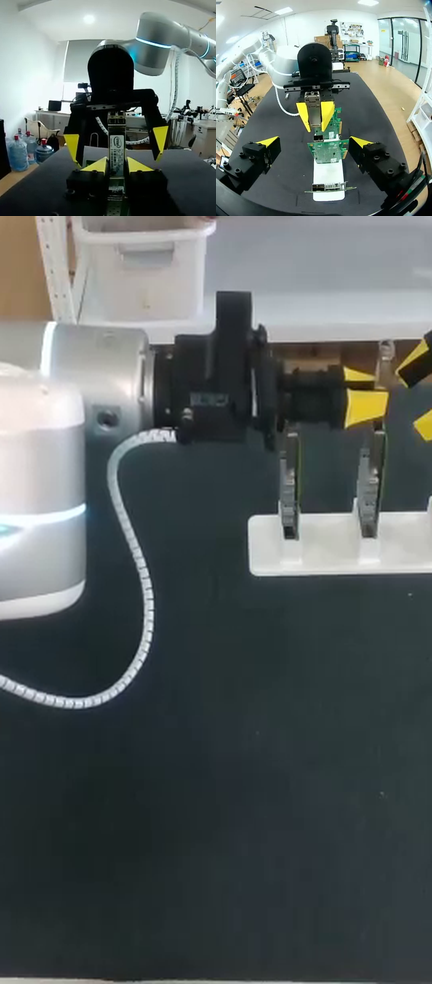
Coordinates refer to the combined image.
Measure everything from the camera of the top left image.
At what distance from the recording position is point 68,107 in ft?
10.25

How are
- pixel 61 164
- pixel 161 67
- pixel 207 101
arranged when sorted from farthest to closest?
pixel 207 101
pixel 61 164
pixel 161 67

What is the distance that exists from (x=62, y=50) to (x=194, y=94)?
11.790ft

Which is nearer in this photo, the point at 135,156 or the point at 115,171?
the point at 115,171

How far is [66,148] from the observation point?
60.4cm

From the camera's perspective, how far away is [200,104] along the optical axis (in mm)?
2597

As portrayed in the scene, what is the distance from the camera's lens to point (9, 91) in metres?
1.69

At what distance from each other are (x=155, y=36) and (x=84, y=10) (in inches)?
87.20

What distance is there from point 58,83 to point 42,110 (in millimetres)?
933

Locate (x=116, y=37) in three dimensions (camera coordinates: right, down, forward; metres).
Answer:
(0.178, -1.724, 2.801)

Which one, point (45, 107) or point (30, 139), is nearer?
point (30, 139)

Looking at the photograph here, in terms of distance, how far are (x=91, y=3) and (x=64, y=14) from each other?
58.1 cm

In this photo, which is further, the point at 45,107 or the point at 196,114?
the point at 45,107

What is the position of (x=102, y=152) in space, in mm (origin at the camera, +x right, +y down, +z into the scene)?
(-29, 210, 586)

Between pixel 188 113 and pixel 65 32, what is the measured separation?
10.173ft

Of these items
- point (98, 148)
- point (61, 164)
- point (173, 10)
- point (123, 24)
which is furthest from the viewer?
point (123, 24)

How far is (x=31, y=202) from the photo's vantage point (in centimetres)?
20.3

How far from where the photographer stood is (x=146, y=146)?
9.092 feet

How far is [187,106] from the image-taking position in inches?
78.46

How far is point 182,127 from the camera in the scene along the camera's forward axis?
2135 millimetres

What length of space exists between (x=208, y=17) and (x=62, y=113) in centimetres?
320.6

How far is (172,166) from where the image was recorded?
434mm

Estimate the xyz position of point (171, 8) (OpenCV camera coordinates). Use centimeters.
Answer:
(96.1, -157.3, 139.6)
